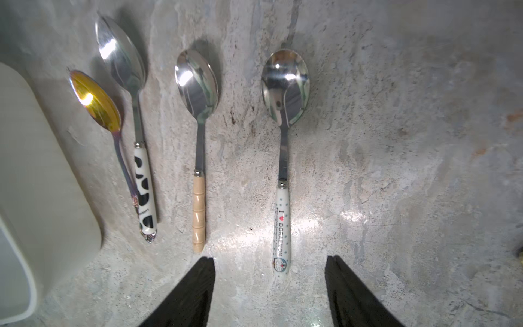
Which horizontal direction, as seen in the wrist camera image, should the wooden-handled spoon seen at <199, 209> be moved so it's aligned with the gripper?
right
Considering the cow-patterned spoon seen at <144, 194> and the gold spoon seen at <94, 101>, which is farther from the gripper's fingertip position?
gold spoon
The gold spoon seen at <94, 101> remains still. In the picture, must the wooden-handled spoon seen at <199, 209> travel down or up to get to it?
up
